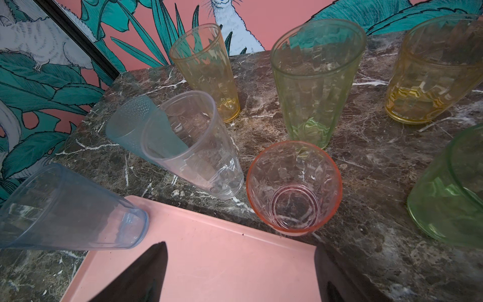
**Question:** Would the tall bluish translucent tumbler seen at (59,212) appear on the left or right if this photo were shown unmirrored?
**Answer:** Left.

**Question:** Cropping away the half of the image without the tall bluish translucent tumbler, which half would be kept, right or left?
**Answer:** Left.

